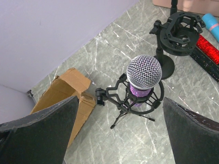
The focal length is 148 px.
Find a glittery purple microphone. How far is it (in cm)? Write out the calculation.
Position in the image: (143, 71)
Opposite edges: (128, 79), (161, 70)
Apparent size = √((161 − 128)² + (79 − 70)²) = 34 px
Actual size ≈ 4.9 cm
Distance = focal length × actual size / apparent size = 148 × 4.9 / 34 = 21.3 cm
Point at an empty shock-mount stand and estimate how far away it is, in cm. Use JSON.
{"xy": [180, 31], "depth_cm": 37.7}
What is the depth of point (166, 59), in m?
0.599
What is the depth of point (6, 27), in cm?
50.1
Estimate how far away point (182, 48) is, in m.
0.329
